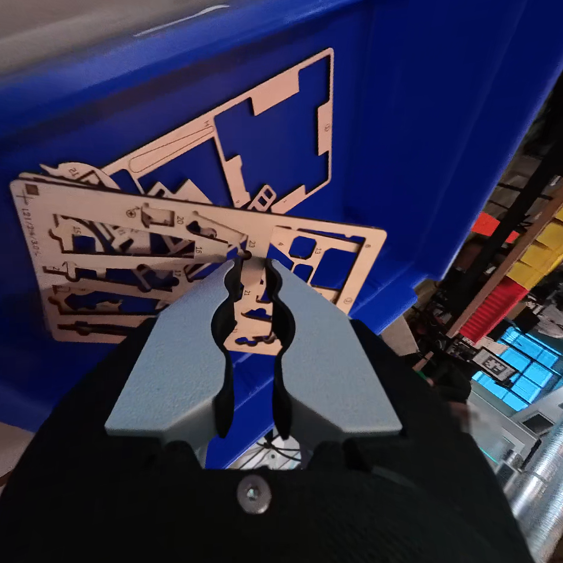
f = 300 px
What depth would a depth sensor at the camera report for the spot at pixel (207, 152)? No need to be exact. 16 centimetres
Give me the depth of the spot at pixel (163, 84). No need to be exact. 13 centimetres
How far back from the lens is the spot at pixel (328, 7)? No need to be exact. 7 centimetres
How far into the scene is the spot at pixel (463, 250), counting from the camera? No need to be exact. 382 centimetres
